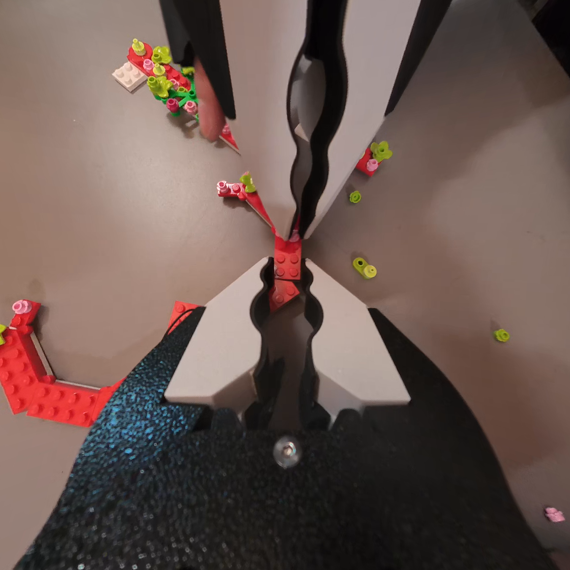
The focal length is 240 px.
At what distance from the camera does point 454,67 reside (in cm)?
19.1

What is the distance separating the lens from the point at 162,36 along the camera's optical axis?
18.2 centimetres

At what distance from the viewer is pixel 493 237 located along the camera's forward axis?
16.5cm

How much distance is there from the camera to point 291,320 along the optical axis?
148 mm

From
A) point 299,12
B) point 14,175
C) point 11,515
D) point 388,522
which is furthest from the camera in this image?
point 14,175

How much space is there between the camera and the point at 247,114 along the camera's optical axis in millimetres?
82

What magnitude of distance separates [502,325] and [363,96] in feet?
0.526

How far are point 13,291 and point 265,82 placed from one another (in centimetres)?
18.1

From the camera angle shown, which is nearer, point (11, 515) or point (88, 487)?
point (88, 487)

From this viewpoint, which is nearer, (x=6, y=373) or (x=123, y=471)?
(x=123, y=471)

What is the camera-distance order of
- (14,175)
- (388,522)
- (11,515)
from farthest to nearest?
(14,175) > (11,515) > (388,522)

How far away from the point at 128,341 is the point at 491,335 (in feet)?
0.734

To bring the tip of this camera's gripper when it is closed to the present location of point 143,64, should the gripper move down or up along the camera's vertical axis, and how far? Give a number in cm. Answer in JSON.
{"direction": "up", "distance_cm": 13.5}

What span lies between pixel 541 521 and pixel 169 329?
0.771 feet

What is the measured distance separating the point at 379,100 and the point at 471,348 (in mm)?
149

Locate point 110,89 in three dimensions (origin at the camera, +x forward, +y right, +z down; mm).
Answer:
(171, -124, -139)

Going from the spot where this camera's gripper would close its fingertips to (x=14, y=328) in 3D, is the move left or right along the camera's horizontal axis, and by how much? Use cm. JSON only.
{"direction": "left", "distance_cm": 15.0}

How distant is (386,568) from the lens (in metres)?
0.037

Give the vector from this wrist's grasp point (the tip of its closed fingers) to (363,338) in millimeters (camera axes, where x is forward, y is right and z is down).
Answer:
(-71, 26, 33)

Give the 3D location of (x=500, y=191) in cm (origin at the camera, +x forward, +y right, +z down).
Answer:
(17.2, 15.5, -6.7)

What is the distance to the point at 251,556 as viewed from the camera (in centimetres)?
3.8

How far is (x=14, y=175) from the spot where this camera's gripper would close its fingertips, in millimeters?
185

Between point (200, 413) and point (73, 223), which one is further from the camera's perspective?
point (73, 223)

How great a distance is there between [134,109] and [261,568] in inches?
9.32

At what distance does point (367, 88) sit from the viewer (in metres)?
0.086

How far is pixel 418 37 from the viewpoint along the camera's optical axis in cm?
8.0

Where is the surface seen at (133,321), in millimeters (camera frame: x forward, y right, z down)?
(143, -90, 22)
